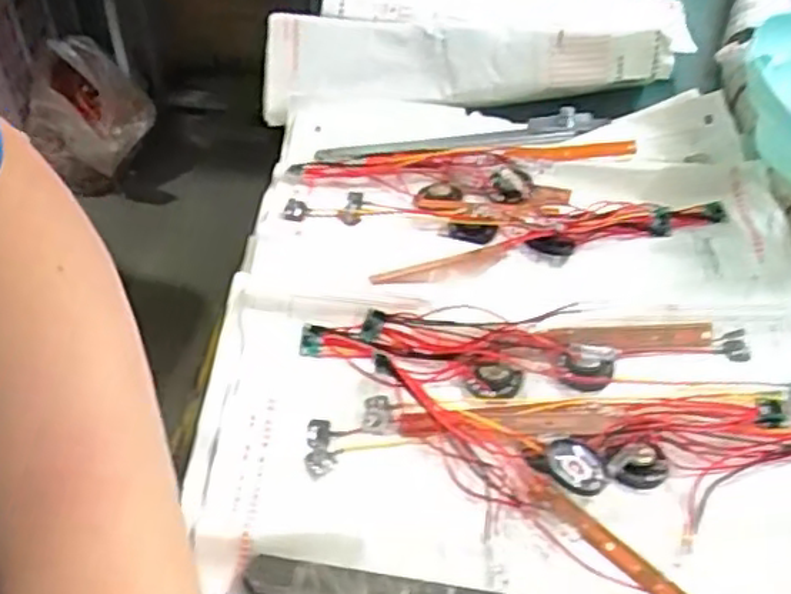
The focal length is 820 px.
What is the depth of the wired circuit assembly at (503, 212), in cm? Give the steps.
Opposite edges: (282, 215), (725, 210)
Real size ≈ 25.3 cm
Size in pixels = √((725 − 282)² + (215 − 210)²) = 443 px
Depth = focal length × real size ÷ size in pixels = 820 × 25.3 ÷ 443 = 46.8 cm
